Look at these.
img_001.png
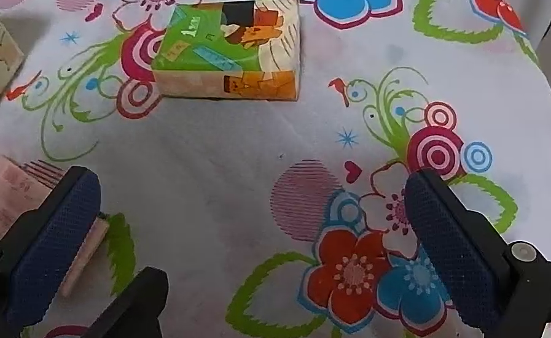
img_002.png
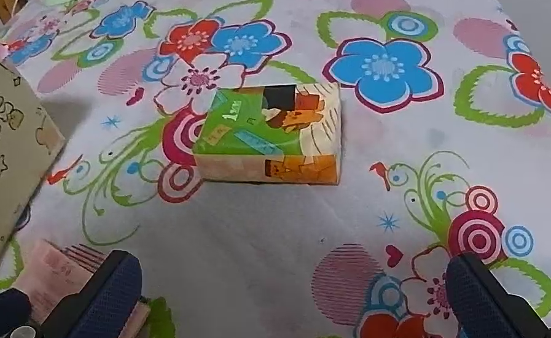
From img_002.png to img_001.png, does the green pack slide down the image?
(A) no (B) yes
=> A
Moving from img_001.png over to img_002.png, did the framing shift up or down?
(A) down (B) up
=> B
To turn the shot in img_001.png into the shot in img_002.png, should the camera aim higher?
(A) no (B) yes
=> B
